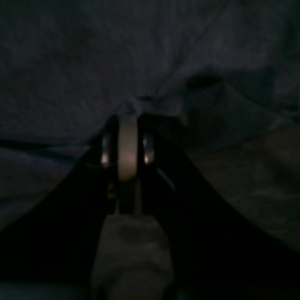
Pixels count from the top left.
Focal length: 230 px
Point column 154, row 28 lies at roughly 12.8 cm from the camera.
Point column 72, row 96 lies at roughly 14.5 cm from the camera.
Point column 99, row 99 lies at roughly 14.4 cm from the camera.
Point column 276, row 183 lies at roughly 16.0 cm from the camera.
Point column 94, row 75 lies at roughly 13.9 cm from the camera.
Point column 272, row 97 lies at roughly 14.3 cm from the camera.
